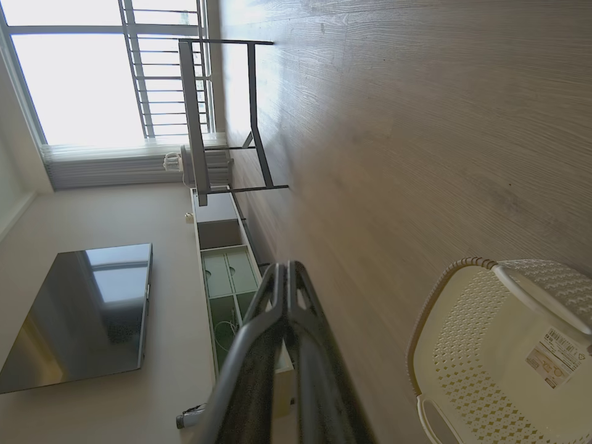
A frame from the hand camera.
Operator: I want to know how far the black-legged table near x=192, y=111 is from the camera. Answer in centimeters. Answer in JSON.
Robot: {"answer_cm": 126.5}
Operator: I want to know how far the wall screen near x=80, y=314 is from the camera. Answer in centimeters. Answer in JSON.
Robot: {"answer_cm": 178.2}
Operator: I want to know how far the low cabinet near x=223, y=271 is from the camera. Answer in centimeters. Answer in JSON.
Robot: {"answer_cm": 183.4}
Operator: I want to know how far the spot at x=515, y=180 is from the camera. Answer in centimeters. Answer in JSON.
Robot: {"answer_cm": 46.3}
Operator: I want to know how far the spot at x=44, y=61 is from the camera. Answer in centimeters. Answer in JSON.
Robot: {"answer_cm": 269.1}
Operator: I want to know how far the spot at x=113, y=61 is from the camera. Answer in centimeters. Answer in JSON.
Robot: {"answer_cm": 288.7}
